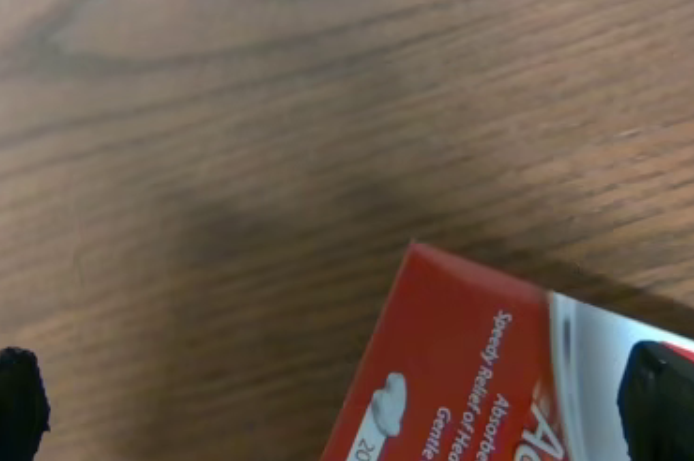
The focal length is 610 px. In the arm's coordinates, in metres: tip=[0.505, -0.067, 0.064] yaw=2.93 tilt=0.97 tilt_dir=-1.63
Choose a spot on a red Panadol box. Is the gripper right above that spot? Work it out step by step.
Red Panadol box: pixel (477, 416)
Spot straight below the gripper: (352, 409)
Gap right in the image ≈ 0.025 m
Gap up in the image ≈ -0.002 m
Image right, in the arm's axes = (cos(yaw), sin(yaw)) = (cos(2.93), sin(2.93)) = (-0.978, 0.210)
Image up, in the arm's axes = (-sin(yaw), cos(yaw)) = (-0.210, -0.978)
Move = gap right × image right + gap up × image up = 0.025 × (-0.978, 0.210) + (-0.002) × (-0.210, -0.978) = (-0.024, 0.007) m
Goal = tip + move = (0.505, -0.067) + (-0.024, 0.007) = (0.481, -0.060) m
Length of the move = √((-0.024)² + 0.007²) = 0.025 m
Lined up (within 0.02 m)? 0.025 ≥ 0.02, so no
